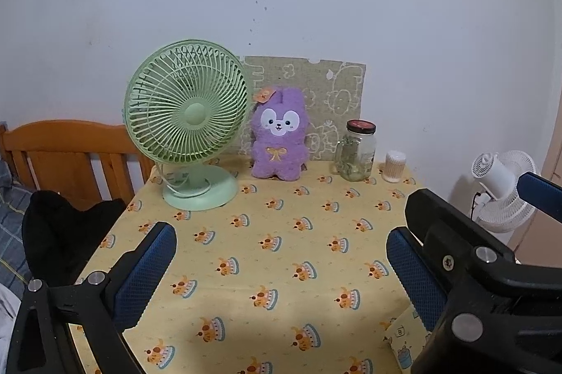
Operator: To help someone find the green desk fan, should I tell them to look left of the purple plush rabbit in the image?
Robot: yes
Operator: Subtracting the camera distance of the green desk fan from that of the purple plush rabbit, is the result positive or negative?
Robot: positive
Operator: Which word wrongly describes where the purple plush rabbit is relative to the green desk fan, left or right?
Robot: left
